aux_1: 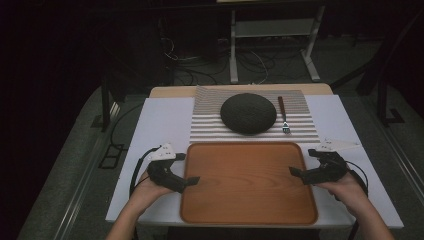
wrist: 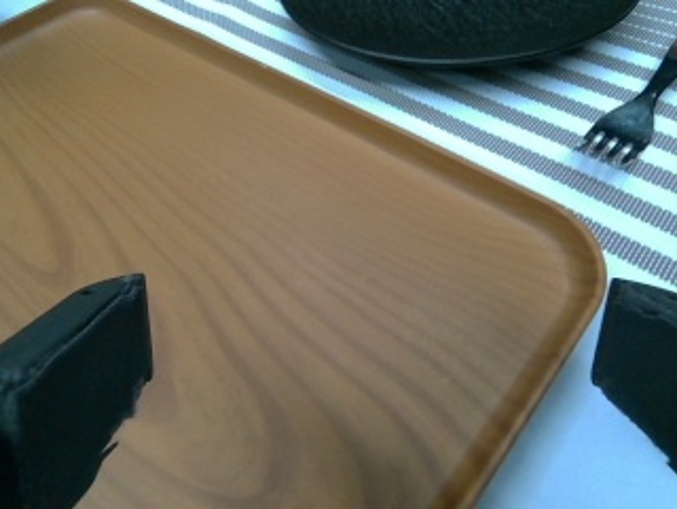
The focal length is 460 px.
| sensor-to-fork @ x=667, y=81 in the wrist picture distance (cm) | 22.4 |
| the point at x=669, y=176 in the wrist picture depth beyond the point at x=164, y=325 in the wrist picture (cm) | 3.0 |
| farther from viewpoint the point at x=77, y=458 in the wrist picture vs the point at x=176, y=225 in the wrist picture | point at x=176, y=225 in the wrist picture |
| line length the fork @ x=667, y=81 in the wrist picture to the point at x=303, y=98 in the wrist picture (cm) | 17.6 |
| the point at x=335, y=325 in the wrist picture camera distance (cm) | 16.5 |
